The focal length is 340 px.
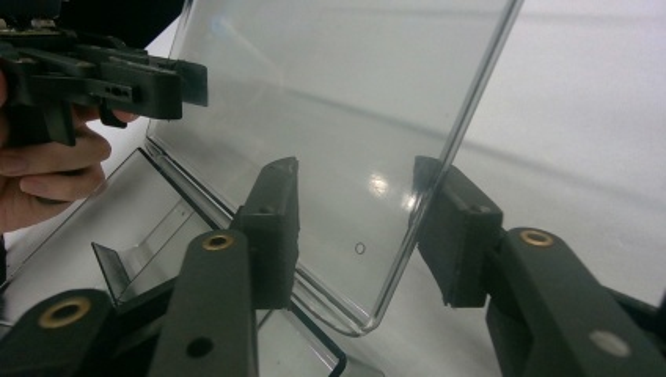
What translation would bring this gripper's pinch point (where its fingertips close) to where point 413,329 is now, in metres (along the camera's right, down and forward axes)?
(0.020, 0.043, 0.008)

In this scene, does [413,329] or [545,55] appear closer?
[413,329]

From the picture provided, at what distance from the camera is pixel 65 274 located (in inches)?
9.59

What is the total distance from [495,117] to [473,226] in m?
0.10

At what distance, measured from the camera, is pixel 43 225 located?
1.003 ft

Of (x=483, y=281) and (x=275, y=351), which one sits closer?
(x=483, y=281)

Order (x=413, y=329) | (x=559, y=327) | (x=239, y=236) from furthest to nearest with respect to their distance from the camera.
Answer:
(x=413, y=329) > (x=239, y=236) > (x=559, y=327)

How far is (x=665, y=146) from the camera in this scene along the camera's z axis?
117 millimetres

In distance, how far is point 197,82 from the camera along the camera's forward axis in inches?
7.70

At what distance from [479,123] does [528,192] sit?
0.04 meters

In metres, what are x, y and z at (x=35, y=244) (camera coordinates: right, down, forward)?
(-0.255, 0.048, 0.291)

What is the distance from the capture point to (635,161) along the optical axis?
0.390 feet

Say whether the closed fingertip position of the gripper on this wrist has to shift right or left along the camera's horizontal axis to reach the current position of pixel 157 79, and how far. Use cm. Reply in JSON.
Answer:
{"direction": "left", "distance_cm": 9.2}

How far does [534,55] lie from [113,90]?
206 millimetres

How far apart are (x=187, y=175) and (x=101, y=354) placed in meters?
0.12

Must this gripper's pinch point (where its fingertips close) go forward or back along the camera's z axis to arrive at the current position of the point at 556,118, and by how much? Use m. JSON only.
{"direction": "forward", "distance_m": 0.028}

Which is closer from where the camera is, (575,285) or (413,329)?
(575,285)

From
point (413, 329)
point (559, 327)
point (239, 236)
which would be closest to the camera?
point (559, 327)

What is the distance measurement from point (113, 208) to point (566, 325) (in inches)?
11.73

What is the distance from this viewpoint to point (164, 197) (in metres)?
0.22

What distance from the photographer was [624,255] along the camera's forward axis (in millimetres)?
105

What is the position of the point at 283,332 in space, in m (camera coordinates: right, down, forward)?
(-0.020, 0.060, 0.141)

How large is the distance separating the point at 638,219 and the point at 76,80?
23.5 cm

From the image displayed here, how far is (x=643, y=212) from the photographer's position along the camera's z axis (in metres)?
0.11

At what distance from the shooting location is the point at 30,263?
27.6 cm

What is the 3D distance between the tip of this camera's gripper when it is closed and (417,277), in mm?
40

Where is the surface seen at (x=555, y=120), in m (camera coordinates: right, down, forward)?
(0.093, -0.028, 0.141)
